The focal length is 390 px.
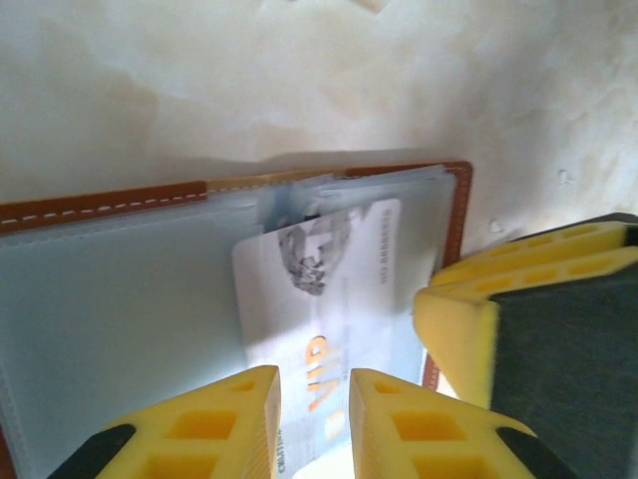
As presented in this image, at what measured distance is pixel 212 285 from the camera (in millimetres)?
100

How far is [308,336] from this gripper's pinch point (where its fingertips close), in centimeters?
2.1

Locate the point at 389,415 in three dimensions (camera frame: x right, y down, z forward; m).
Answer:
(0.013, 0.030, 0.068)

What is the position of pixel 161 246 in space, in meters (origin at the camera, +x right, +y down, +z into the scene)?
(-0.034, 0.001, 0.089)

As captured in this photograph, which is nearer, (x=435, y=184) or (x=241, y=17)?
(x=241, y=17)

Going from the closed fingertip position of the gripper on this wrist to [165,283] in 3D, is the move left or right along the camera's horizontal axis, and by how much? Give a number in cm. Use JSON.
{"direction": "left", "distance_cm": 3.6}

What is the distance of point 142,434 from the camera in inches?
2.40

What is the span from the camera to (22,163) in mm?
75

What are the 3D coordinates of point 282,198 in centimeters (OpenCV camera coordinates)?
(-0.8, -1.1, 9.9)

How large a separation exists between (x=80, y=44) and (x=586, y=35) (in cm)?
18.7

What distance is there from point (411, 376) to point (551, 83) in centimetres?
13.2

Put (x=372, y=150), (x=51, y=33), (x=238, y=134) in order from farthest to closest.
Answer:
(x=372, y=150) → (x=238, y=134) → (x=51, y=33)

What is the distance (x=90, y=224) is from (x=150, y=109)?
27mm

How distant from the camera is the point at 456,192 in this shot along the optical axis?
0.457 ft

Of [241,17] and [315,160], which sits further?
[315,160]

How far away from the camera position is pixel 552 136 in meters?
0.171

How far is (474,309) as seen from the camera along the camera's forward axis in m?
0.099

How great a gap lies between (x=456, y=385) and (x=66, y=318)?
100 mm

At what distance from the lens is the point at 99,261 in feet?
0.269

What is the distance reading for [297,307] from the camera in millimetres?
109

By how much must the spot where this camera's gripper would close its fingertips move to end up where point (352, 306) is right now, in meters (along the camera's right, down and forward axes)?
(0.011, -0.015, 0.026)

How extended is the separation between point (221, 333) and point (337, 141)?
0.062 m

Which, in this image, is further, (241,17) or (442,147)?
(442,147)

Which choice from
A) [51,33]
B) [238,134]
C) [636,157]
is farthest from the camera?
[636,157]

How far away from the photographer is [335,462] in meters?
0.159

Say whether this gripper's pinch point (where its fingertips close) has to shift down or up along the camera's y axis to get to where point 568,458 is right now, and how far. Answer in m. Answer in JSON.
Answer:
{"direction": "down", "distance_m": 0.017}

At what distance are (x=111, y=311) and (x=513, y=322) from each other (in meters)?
0.094
